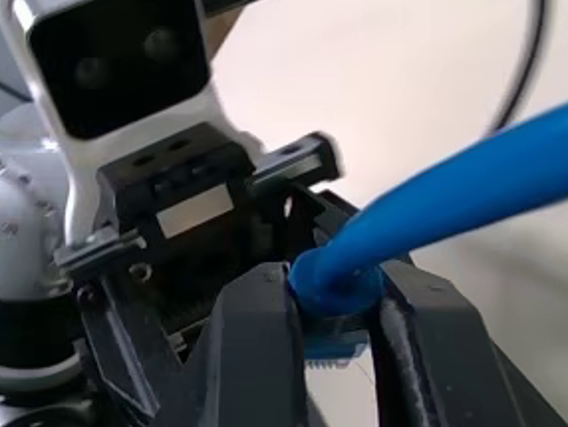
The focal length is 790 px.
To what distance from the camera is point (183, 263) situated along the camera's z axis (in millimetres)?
185

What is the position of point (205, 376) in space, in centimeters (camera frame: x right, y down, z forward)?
(-0.7, 1.5, 7.1)

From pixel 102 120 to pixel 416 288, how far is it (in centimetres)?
12.0

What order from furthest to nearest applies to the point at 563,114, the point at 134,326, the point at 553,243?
the point at 553,243 > the point at 134,326 > the point at 563,114

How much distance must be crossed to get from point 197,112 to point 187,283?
0.141 feet

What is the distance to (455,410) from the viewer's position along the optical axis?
0.067 metres

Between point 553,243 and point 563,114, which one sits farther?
point 553,243

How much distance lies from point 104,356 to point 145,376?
0.017 metres

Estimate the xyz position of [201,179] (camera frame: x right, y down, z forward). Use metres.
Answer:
(-0.020, -0.008, 0.186)

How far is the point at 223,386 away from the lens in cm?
6.8

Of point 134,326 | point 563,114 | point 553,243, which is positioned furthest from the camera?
point 553,243

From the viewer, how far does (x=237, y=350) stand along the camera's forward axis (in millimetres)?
72

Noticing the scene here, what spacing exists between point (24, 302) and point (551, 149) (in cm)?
26.6

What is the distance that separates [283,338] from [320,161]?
123 millimetres

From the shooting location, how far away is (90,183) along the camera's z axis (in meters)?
0.194

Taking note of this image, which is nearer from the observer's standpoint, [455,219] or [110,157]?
[455,219]

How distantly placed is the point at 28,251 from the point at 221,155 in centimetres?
11.7

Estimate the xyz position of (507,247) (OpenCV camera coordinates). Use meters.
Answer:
(0.084, 0.013, 0.299)

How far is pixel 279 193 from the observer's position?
19.1cm

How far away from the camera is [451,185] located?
62 millimetres

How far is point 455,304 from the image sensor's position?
0.080m

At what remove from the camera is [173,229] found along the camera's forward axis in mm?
180
